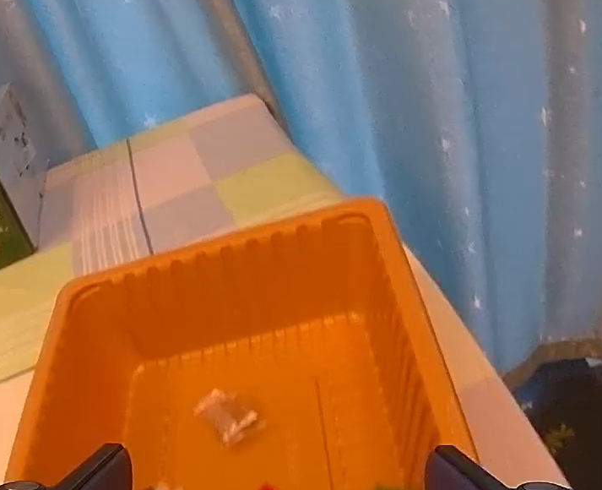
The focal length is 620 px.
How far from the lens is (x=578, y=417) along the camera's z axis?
44.88 inches

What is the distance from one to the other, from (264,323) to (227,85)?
505 millimetres

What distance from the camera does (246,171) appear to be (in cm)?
61.0

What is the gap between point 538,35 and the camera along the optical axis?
32.42 inches

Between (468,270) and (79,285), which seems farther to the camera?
(468,270)

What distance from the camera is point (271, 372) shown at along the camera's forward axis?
0.380 metres

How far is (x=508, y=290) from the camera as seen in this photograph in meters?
1.082

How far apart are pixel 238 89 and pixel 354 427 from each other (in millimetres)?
588

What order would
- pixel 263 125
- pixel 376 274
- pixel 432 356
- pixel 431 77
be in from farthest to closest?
1. pixel 431 77
2. pixel 263 125
3. pixel 376 274
4. pixel 432 356

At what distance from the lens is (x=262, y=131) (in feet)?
2.254

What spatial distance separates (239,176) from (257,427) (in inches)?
12.24

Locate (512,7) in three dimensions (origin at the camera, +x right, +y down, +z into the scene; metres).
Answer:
(0.288, -0.329, 0.793)

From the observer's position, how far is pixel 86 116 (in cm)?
84.2

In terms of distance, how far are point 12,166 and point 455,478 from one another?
610mm

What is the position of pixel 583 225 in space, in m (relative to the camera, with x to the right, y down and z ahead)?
(0.484, -0.042, 1.016)

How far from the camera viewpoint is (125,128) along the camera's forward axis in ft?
2.943

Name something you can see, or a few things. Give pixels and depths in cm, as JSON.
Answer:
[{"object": "orange tray", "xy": [229, 260], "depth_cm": 39.1}]

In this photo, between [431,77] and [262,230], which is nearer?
[262,230]
